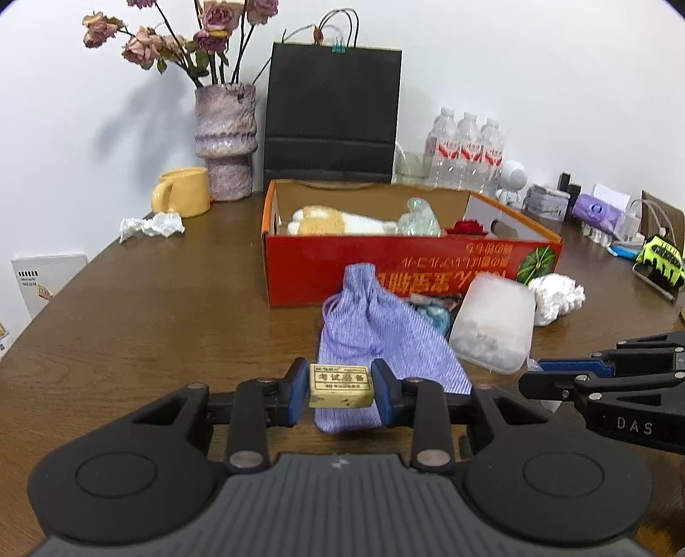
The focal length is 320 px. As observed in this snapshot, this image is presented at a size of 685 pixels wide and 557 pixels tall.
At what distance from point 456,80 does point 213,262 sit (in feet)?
2.252

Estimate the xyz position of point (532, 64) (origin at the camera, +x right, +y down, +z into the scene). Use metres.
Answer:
(0.518, -0.601, 0.585)

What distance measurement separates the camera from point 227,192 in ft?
1.968

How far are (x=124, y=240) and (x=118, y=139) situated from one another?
0.408 m

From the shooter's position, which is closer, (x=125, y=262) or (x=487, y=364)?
(x=487, y=364)

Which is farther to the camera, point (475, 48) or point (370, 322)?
point (475, 48)

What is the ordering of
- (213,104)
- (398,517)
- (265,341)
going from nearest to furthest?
(398,517), (265,341), (213,104)

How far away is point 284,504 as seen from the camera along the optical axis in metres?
0.046

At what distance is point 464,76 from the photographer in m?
0.610

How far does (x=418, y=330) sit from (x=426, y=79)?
66.6 centimetres

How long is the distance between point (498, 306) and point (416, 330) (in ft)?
0.248

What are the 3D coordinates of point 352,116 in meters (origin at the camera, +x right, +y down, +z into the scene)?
(0.024, -0.326, 0.552)

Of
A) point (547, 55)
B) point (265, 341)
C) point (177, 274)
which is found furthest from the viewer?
point (547, 55)

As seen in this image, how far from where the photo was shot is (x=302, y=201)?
46.0cm

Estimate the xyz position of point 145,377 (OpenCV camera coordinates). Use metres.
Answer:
(-0.142, 0.066, 0.196)

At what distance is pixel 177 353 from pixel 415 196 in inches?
16.15

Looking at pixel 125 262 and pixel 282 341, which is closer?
pixel 282 341

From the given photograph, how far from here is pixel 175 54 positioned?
0.407 meters

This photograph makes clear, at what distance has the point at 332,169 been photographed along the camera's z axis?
595mm

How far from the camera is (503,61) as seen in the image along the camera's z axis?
1.922 feet

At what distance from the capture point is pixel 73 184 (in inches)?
24.37

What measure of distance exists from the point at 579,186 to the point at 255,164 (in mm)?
874

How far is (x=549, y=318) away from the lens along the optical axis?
0.265 metres
